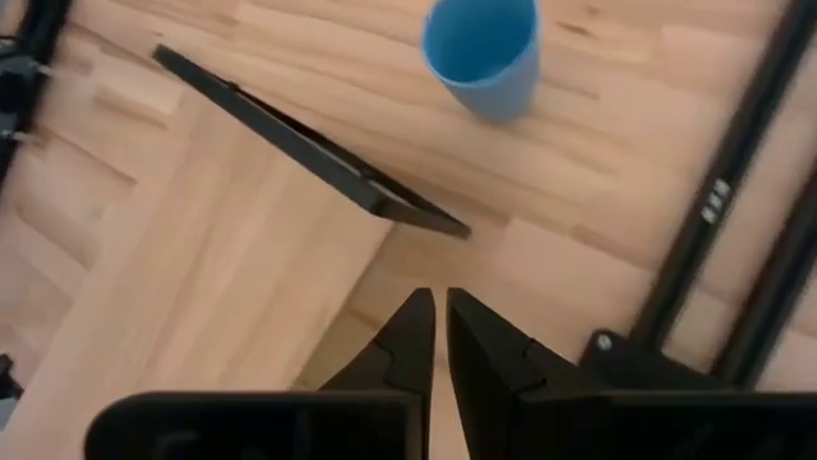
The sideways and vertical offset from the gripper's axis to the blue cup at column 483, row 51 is 5.4 cm to the right and 7.6 cm up.
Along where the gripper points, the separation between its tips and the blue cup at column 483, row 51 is 28.6 cm.
